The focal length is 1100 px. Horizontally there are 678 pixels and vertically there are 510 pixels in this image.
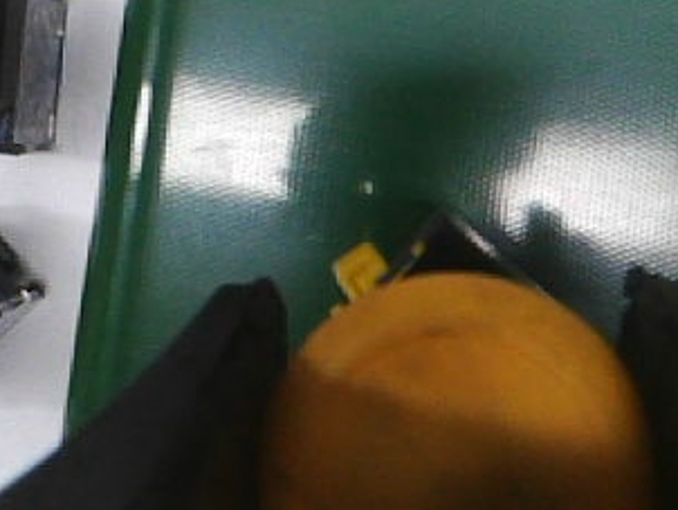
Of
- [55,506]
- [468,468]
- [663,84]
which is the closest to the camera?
[55,506]

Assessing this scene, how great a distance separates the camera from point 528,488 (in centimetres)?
9.9

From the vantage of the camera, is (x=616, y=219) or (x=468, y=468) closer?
(x=468, y=468)

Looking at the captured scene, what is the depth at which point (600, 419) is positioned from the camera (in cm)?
10.1

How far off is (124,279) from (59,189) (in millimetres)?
78

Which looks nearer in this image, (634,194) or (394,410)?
(394,410)

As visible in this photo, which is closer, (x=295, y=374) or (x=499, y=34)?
(x=295, y=374)

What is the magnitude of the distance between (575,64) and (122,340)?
0.290ft

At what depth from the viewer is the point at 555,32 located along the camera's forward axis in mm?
180

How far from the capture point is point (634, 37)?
0.178 meters

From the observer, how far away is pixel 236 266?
0.619ft

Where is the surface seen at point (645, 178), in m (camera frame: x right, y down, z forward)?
(0.051, -0.012, 0.181)

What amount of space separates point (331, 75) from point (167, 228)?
37 millimetres

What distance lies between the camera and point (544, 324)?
10.3 centimetres

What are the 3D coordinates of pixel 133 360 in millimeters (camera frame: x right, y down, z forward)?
(-34, 17, 192)

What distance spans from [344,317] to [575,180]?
8.6 cm

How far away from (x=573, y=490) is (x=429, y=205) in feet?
0.297

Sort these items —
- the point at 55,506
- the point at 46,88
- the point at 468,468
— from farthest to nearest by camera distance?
the point at 46,88, the point at 468,468, the point at 55,506

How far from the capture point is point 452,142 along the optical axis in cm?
18.3

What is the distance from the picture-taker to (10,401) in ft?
0.877

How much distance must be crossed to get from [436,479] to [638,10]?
107 mm

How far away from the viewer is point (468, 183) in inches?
7.23

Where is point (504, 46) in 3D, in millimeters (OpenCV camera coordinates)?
(27, -35, 181)
